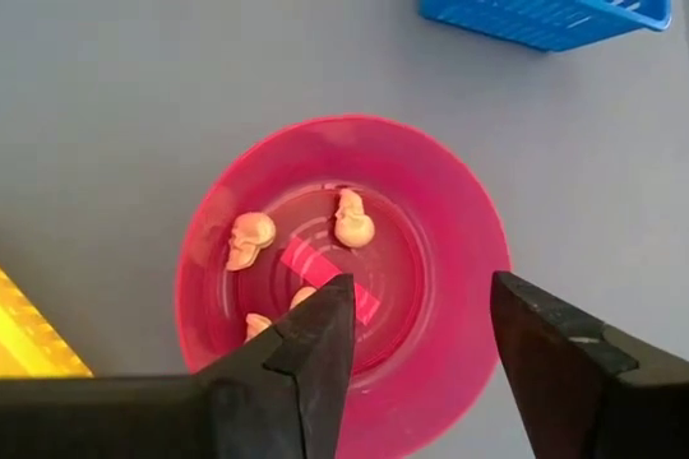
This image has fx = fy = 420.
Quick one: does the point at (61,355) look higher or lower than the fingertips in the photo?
lower
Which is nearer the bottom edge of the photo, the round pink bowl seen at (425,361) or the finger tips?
the round pink bowl seen at (425,361)
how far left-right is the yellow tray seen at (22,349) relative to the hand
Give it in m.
left 0.095
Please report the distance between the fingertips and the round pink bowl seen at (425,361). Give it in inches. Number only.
3.2
